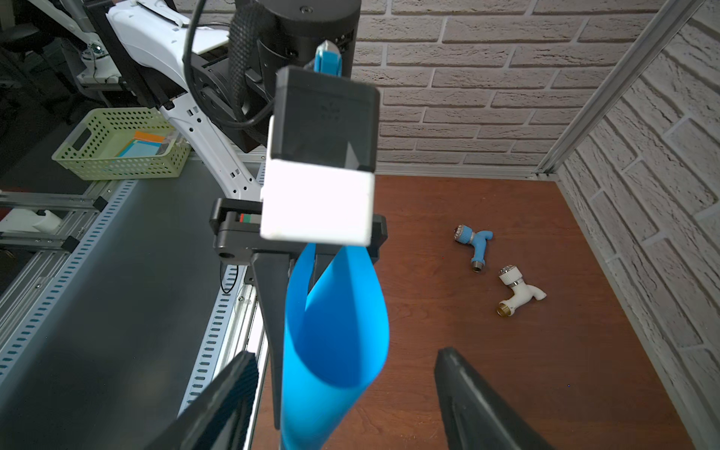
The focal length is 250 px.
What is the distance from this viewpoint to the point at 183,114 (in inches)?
14.88

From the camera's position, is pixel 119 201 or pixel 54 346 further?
pixel 119 201

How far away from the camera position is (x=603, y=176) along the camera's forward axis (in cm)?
59.7

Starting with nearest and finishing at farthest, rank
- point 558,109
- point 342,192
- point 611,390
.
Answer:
point 342,192
point 611,390
point 558,109

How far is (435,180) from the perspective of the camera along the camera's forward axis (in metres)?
0.702

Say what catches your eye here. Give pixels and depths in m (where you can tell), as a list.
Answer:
- blue tap (473,243): 0.580 m
- white tap (518,290): 0.514 m
- paper (335,331)

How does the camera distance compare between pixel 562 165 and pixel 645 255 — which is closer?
pixel 645 255

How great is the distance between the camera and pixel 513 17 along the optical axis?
495 millimetres

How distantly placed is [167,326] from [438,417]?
1.742ft

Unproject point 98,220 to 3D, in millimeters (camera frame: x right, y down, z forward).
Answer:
(-637, -2, 641)

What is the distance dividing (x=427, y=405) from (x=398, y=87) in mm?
629

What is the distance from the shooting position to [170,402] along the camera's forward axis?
0.436 m

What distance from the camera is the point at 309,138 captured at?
70mm

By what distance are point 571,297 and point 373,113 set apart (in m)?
0.670

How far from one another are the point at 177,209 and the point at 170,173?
11.5 centimetres

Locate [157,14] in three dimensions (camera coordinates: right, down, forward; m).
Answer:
(-0.201, -0.204, 0.266)

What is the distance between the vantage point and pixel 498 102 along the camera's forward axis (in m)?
0.629

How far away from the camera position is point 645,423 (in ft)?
1.359
